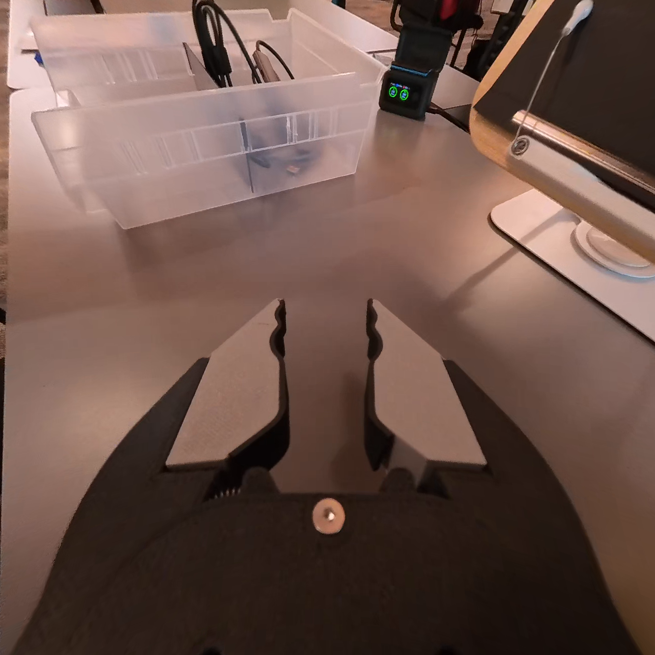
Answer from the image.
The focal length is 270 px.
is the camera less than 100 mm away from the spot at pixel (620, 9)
no
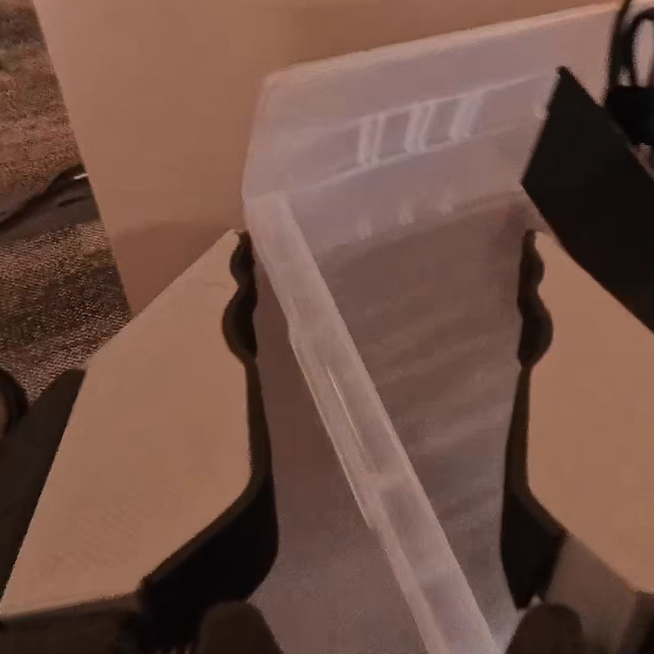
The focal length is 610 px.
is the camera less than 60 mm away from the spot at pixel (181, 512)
no
